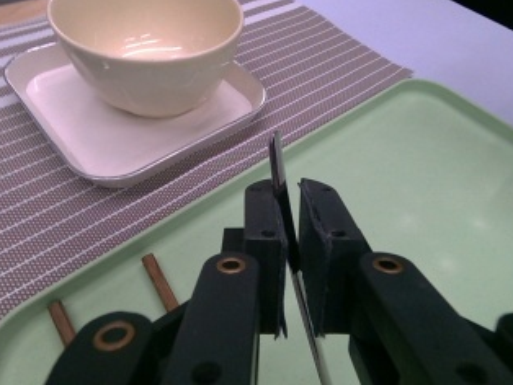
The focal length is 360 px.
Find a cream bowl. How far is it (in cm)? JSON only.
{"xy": [149, 43], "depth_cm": 27.9}
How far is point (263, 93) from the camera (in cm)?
26.5
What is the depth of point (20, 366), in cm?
15.5
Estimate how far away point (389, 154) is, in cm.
26.7
